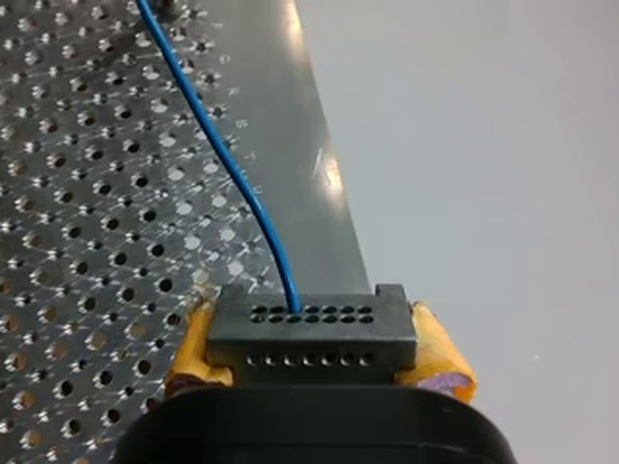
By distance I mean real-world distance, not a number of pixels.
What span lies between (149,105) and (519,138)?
22.8 centimetres

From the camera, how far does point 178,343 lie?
31.1cm

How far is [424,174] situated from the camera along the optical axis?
1.183 ft

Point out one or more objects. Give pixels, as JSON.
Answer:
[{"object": "black connector", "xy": [312, 327]}]

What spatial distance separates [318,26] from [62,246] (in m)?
0.198

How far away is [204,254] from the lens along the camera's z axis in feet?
1.050

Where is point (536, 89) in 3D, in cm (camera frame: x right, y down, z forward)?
(14.7, -9.2, 38.2)

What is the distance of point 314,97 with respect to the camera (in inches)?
13.70

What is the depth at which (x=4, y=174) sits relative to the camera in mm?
311

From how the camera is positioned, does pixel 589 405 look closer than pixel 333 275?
No

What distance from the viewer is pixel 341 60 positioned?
362 millimetres

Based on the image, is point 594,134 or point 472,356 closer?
point 472,356

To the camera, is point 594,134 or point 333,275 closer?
point 333,275

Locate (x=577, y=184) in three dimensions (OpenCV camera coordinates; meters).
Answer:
(0.172, -0.030, 0.378)

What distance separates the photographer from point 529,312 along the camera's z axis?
0.361 metres

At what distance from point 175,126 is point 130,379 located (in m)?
0.141

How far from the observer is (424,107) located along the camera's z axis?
0.367 meters

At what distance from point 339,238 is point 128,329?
0.414ft
